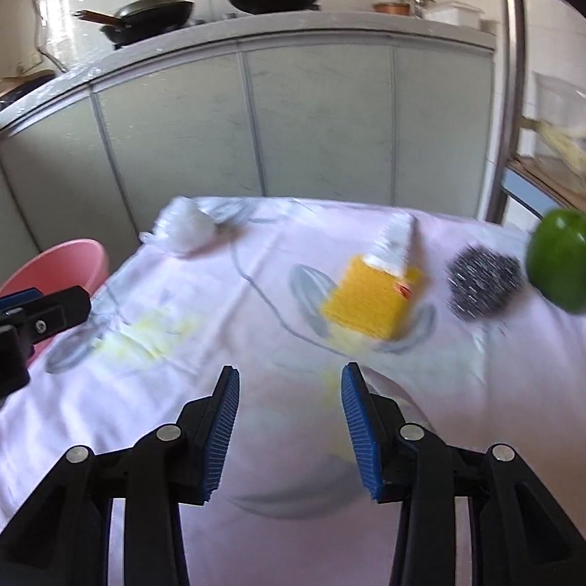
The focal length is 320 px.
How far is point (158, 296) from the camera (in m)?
0.281
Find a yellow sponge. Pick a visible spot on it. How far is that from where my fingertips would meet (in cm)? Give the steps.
Where the fingertips would meet: pixel (292, 379), depth ≈ 12.9 cm
Yellow sponge: pixel (369, 302), depth ≈ 23.2 cm
Forward = object depth - fingertip depth = 23.2 - 12.9 = 10.3 cm
Right of the fingertips ≈ 5.9 cm
Down from the fingertips ≈ -2.9 cm
Distance = sqrt(forward^2 + right^2 + down^2) = sqrt(10.3^2 + 5.9^2 + (-2.9)^2) = 12.2 cm
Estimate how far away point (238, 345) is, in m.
0.230
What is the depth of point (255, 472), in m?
0.158
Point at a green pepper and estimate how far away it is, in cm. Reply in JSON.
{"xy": [561, 269], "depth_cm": 19.0}
